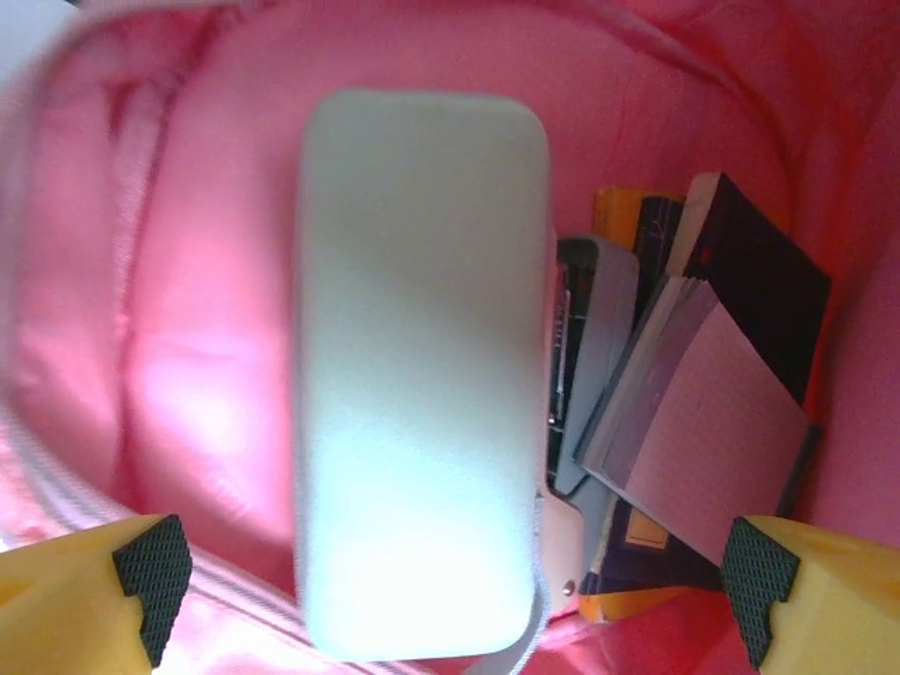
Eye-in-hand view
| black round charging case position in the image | Black round charging case not found |
